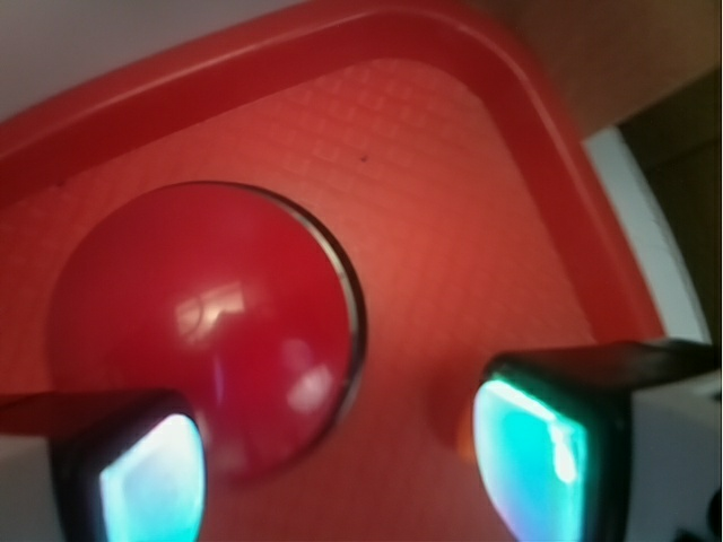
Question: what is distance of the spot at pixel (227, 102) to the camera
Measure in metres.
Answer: 0.119m

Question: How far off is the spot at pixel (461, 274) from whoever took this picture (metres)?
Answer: 0.127m

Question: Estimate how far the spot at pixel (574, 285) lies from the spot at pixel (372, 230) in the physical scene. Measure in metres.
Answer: 0.076m

